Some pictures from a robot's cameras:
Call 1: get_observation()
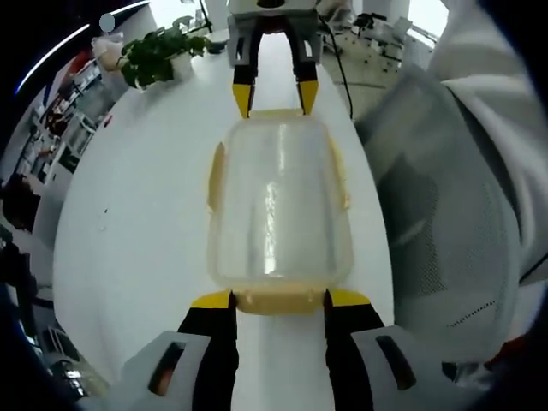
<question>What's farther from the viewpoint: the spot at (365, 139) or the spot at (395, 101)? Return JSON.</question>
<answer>{"result": "spot at (365, 139)"}</answer>
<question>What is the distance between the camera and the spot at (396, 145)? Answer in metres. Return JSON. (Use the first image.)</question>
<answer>{"result_m": 0.257}</answer>
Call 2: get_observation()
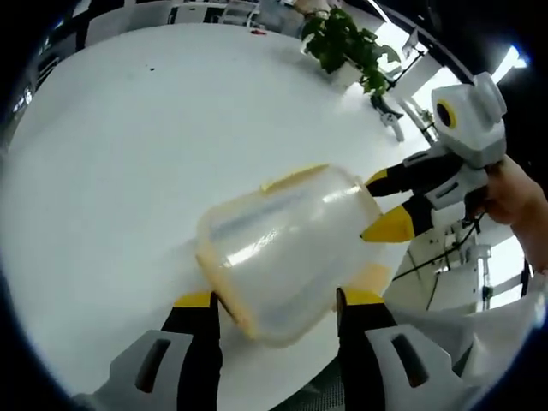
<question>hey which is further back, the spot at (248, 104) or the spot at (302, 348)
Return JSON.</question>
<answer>{"result": "spot at (248, 104)"}</answer>
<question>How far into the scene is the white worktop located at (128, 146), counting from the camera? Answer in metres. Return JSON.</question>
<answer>{"result_m": 0.167}</answer>
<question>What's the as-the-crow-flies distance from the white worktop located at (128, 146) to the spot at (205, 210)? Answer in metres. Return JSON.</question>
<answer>{"result_m": 0.145}</answer>
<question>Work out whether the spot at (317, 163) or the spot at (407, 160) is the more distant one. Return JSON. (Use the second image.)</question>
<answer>{"result": "spot at (317, 163)"}</answer>
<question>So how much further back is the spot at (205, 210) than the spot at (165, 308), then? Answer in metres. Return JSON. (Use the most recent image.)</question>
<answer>{"result_m": 0.058}</answer>
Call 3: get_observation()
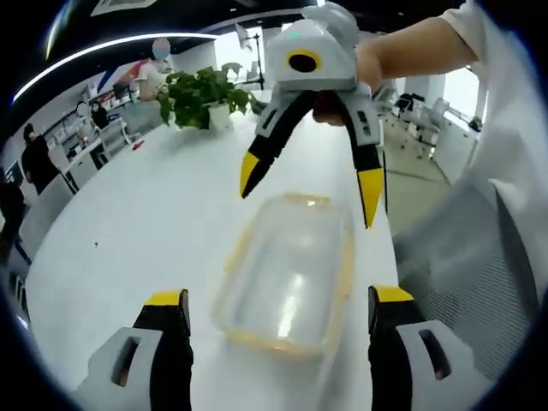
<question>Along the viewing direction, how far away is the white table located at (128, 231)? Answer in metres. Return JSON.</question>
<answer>{"result_m": 0.293}</answer>
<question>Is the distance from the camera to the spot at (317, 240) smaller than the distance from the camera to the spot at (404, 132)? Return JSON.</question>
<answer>{"result": true}</answer>
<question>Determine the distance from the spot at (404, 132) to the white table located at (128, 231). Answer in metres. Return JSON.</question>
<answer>{"result_m": 4.069}</answer>
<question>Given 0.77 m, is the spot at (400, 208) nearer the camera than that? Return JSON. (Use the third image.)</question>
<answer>{"result": false}</answer>
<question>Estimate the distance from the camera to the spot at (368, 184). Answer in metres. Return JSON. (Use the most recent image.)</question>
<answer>{"result_m": 0.139}</answer>
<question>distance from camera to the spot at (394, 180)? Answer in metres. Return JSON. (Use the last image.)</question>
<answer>{"result_m": 1.662}</answer>
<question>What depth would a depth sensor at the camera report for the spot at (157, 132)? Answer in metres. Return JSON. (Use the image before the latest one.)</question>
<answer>{"result_m": 0.193}</answer>
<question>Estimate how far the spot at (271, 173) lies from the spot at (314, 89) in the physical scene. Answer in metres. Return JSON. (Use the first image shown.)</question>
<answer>{"result_m": 0.114}</answer>
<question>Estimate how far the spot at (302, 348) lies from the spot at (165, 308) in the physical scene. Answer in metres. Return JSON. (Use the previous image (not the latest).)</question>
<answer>{"result_m": 0.154}</answer>
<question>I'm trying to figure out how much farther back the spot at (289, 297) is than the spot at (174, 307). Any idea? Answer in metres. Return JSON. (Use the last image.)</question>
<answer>{"result_m": 0.132}</answer>
